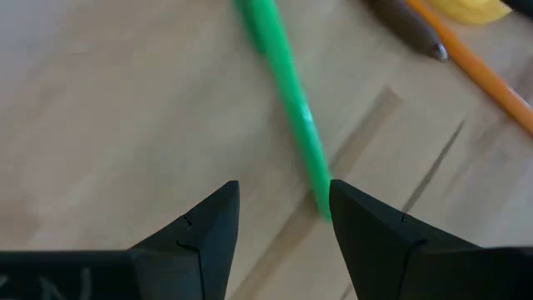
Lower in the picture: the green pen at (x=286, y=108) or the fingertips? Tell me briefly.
In the picture, the fingertips appear lower than the green pen at (x=286, y=108).
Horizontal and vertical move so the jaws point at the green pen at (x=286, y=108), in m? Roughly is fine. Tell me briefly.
0.00 m left and 0.03 m up, then it's aligned.
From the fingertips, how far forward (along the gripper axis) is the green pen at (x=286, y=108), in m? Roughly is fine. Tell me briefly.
Close to 0.03 m.
